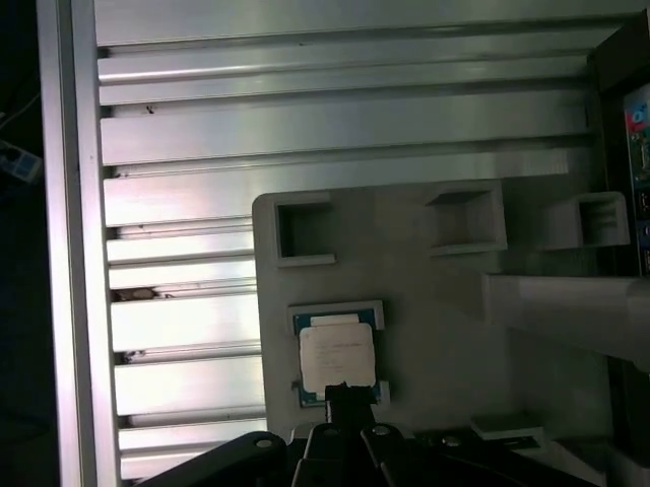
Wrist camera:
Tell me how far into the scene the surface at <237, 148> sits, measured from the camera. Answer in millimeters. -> 259 mm
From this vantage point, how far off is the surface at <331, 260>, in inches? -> 8.4 in
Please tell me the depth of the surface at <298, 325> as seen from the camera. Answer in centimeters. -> 23.7 cm
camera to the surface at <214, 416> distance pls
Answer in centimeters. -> 25.3 cm
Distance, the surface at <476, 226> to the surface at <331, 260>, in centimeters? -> 9.3 cm
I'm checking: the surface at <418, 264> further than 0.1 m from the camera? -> yes
